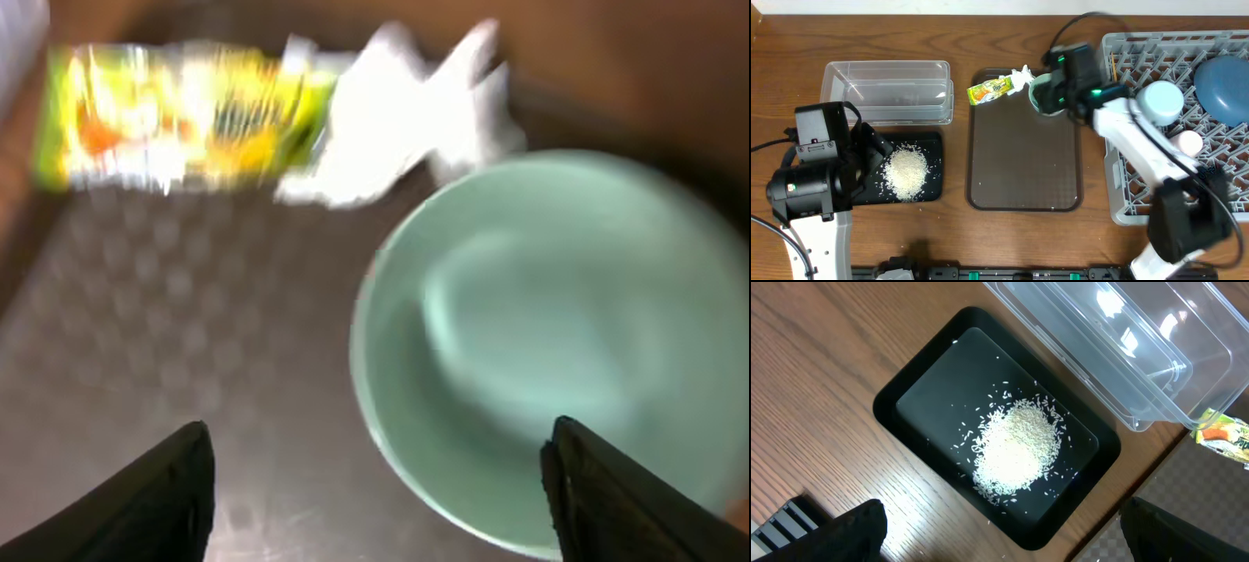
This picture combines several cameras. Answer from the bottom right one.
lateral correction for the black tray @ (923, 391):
Left.
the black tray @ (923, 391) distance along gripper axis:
25.2 centimeters.
